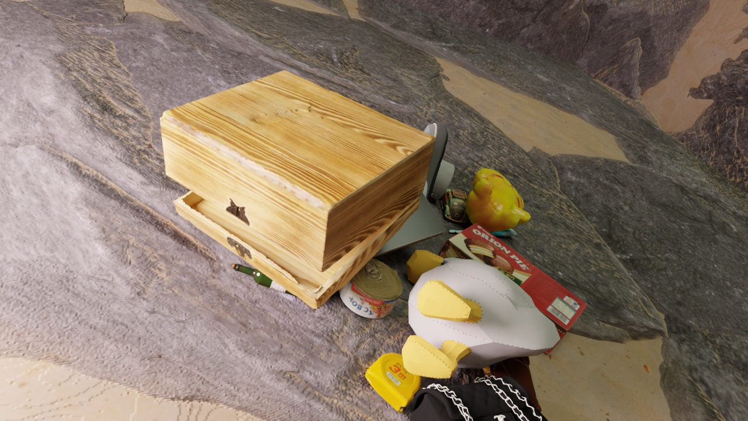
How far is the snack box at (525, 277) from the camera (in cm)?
90.6
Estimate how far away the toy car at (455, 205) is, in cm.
109.5
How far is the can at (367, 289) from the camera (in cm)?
77.0
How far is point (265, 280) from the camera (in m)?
0.707
